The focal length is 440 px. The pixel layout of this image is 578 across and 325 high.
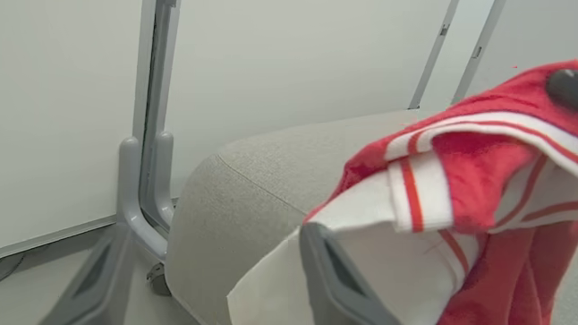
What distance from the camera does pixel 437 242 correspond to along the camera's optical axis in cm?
17.7

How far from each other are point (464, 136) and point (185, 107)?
0.738 m

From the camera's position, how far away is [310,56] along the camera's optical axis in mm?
1064

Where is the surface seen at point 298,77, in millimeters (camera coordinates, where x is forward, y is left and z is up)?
(1062, -20, 198)

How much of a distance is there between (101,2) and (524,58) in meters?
1.203

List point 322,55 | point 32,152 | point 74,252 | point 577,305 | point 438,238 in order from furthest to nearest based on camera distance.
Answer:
point 322,55 → point 74,252 → point 32,152 → point 577,305 → point 438,238

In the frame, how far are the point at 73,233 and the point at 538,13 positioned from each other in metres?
1.344

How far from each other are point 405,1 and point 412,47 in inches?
7.32

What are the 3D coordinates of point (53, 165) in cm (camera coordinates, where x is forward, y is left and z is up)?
(66.2, 38.0, -0.2)

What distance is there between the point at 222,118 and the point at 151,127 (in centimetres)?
17.7

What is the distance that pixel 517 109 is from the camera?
0.161 meters

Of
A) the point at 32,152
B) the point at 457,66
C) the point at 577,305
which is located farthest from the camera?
the point at 457,66

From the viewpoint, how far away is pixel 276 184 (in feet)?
1.653

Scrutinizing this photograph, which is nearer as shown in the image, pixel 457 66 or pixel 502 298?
pixel 502 298

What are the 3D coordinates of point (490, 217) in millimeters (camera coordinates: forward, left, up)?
(141, -62, -17)

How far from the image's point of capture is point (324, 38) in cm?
107.0

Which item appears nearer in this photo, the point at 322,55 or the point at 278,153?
the point at 278,153

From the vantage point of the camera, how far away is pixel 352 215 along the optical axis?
5.85 inches

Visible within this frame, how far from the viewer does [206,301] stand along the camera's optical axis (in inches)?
21.49

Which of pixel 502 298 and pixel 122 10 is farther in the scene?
pixel 122 10

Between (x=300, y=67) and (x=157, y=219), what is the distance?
1.586 ft

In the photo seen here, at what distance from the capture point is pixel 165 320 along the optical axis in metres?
0.697

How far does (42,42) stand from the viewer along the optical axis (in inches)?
22.89
